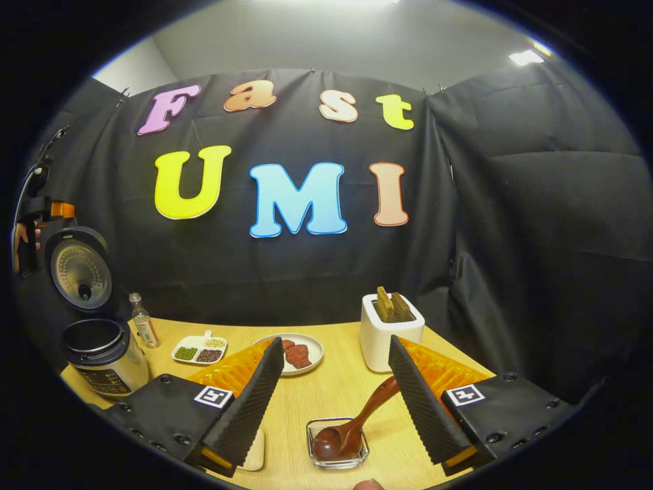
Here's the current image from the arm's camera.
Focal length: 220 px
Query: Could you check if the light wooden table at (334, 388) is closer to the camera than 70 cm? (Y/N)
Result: Y
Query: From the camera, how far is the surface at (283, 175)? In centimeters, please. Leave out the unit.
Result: 79.9
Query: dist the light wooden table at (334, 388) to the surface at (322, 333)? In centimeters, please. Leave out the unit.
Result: 27.5
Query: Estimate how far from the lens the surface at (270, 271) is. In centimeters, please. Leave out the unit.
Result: 80.4
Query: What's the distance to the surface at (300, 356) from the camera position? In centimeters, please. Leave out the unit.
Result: 49.8
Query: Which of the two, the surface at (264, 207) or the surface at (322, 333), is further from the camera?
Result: surface at (264, 207)
